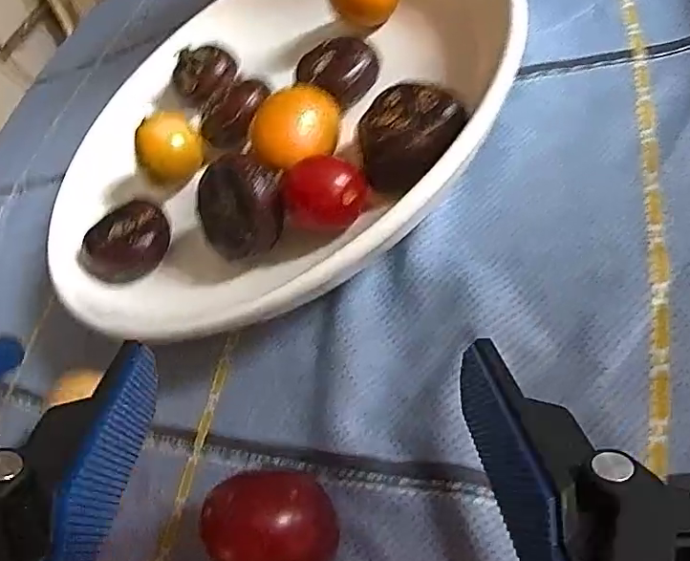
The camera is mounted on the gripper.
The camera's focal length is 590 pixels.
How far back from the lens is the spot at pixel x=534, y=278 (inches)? 7.0 inches
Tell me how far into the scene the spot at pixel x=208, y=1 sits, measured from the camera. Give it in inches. 18.2 inches
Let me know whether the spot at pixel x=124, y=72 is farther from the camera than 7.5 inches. yes
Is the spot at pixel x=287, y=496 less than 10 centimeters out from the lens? no
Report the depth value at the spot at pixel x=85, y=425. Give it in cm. 8.8 centimeters
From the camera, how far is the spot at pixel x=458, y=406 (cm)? 16.7 centimeters
